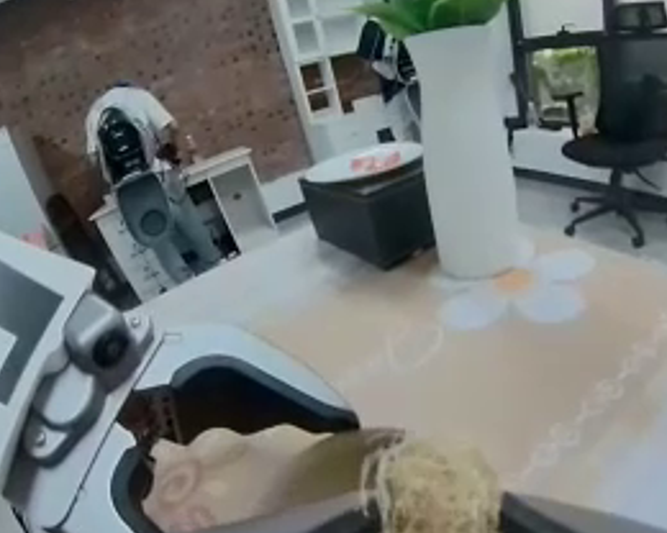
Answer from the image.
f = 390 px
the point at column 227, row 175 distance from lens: 3.02 m
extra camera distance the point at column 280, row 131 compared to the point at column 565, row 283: 3.16 m
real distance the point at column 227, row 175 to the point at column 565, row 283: 2.98 m
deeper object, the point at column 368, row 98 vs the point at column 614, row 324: the point at column 368, row 98
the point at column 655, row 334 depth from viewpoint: 0.22 m
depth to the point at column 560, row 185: 2.51 m
